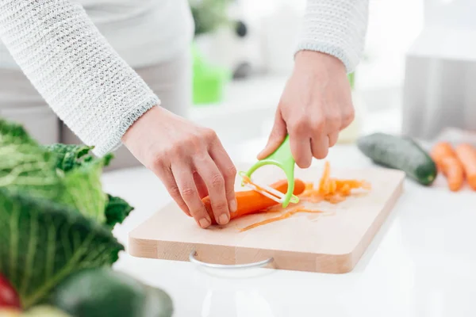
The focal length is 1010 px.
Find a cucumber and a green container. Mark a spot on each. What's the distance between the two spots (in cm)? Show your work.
Cucumber: at (399, 155), depth ≈ 146.6 cm
Green container: at (208, 81), depth ≈ 227.5 cm
Offset across the image ≈ 34.7 cm
Depth offset = 227.5 - 146.6 = 80.9 cm
Straight-line distance = sqrt(offset across the image^2 + depth offset^2) = sqrt(34.7^2 + 80.9^2) = 88.0 cm
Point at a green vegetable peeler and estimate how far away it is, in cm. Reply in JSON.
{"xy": [282, 164], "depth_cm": 126.0}
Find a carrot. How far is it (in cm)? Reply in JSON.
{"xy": [255, 200], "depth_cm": 123.2}
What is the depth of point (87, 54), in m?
1.144
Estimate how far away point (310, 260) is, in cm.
112.0
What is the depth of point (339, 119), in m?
1.257
